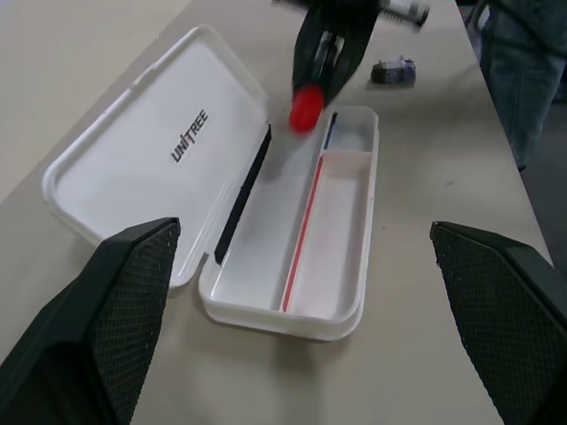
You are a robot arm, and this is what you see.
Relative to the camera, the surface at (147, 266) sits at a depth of 0.081 m.
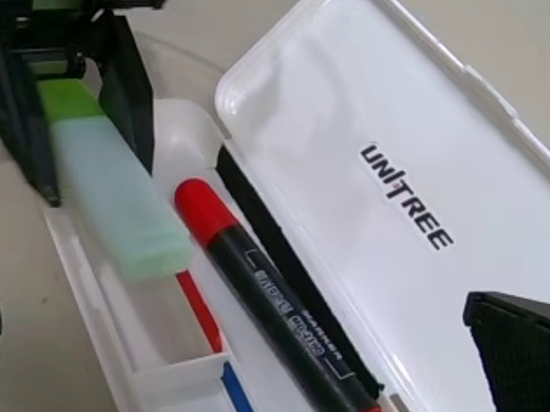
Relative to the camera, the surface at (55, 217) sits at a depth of 0.263 m.
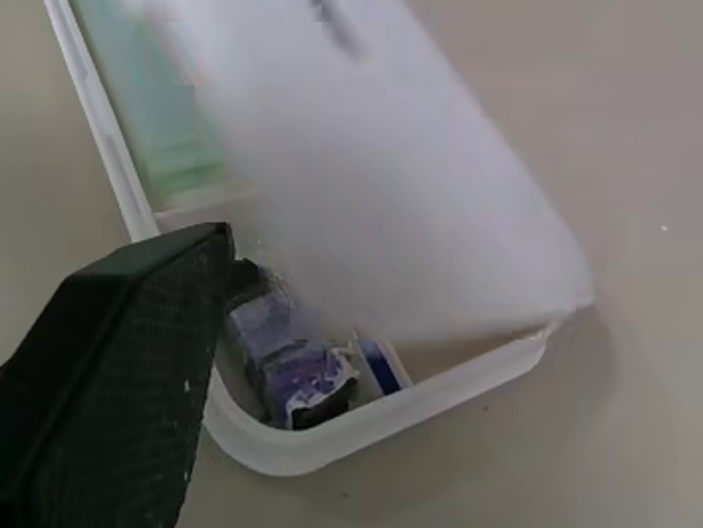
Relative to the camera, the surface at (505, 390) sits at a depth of 0.189 m.
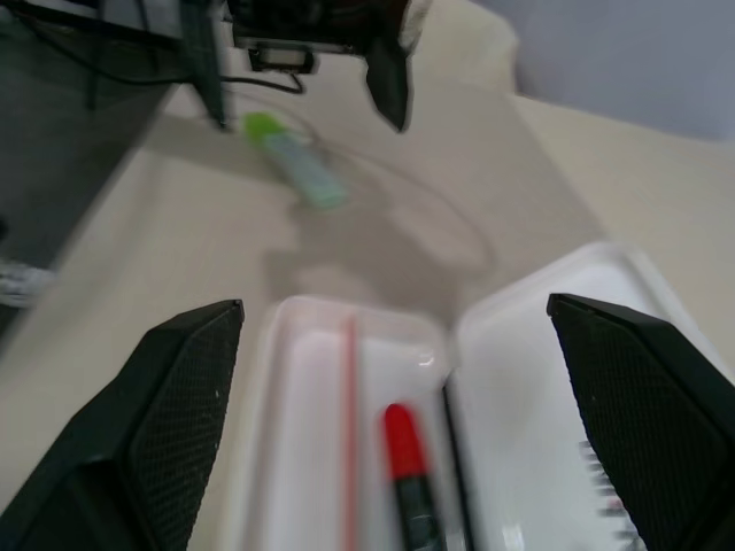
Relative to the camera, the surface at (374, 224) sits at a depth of 0.318 m.
